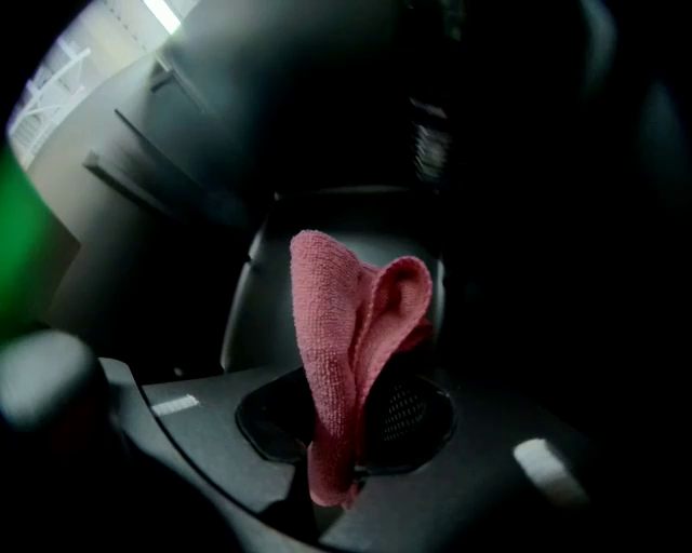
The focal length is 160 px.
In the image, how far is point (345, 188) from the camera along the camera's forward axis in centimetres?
24.4

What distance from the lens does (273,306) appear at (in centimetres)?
21.4

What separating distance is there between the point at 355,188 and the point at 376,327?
22.3cm

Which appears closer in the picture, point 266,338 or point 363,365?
point 363,365

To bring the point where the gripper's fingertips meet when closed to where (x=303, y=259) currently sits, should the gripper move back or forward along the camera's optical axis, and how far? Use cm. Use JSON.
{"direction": "back", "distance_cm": 4.2}

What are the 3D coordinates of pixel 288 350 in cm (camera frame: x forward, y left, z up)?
(19.1, 8.0, -10.3)

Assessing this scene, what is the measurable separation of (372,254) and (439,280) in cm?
8.7

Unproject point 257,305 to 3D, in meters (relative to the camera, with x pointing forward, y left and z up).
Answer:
(0.218, 0.135, -0.051)

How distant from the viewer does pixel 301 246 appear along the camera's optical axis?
2.57 inches

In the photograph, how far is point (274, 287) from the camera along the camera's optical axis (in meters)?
0.222

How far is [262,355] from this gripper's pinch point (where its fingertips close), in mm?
157

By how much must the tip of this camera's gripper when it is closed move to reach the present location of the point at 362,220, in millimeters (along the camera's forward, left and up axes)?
(119, -25, 123)

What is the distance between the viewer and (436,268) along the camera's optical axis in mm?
181

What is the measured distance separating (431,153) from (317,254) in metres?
0.114

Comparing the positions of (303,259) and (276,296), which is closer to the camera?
(303,259)

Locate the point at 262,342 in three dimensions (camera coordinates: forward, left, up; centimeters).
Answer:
(19.9, 12.2, -10.1)

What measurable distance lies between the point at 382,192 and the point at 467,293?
0.599 feet

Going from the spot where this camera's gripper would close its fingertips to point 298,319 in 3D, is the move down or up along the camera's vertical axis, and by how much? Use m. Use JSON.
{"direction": "up", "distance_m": 0.034}

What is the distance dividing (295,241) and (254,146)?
0.774ft

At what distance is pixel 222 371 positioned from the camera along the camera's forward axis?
19.2 centimetres

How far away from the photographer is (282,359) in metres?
0.188

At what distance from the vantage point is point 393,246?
0.204 metres

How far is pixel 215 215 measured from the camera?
180mm
